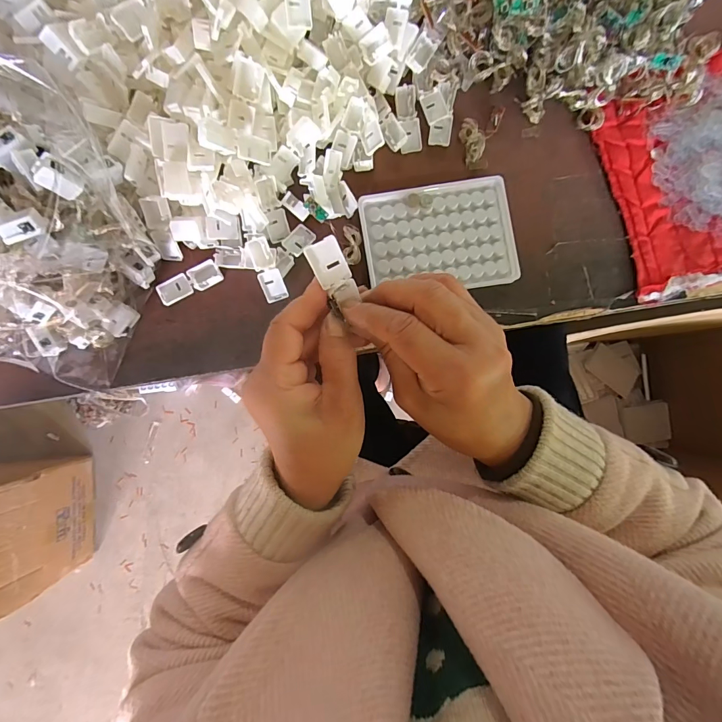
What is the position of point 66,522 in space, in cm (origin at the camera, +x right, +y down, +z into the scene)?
(-71.1, 38.9, 92.6)

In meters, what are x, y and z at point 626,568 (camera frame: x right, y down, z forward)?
(0.129, 0.101, 0.187)

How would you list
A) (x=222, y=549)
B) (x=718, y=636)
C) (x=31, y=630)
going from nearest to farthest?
(x=718, y=636) < (x=222, y=549) < (x=31, y=630)

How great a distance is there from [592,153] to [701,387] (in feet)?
2.759

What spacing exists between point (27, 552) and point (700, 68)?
131.7 cm

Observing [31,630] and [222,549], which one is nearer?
[222,549]

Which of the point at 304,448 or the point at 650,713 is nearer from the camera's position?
the point at 650,713

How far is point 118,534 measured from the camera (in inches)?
41.17

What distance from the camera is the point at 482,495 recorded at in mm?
264

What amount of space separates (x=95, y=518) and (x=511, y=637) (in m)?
1.205

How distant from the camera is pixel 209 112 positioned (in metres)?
0.289

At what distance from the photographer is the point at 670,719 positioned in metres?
0.156

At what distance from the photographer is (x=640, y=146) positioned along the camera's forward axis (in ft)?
1.160

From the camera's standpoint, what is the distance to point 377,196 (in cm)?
34.0

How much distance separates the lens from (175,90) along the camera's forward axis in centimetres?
29.4

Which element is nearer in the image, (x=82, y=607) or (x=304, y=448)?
(x=304, y=448)

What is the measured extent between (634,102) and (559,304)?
0.634 ft

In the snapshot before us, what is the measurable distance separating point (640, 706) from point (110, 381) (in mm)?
400

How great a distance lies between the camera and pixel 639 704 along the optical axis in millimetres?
137

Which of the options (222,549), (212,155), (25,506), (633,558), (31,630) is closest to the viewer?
(633,558)

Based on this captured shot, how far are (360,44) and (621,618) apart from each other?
1.450ft

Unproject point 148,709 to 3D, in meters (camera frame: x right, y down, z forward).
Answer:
(-0.126, 0.206, 0.227)

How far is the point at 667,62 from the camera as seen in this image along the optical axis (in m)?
0.322
